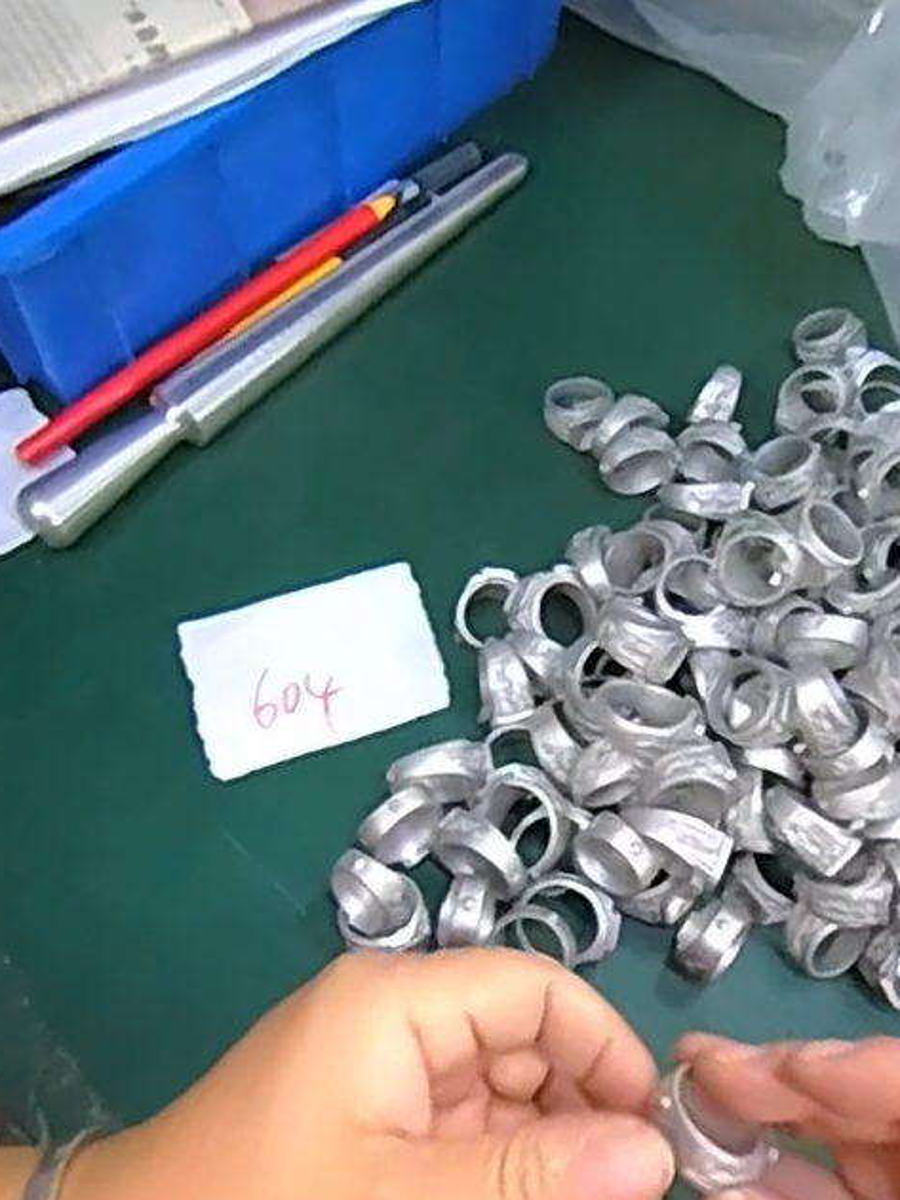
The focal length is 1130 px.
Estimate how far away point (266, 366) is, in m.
0.397
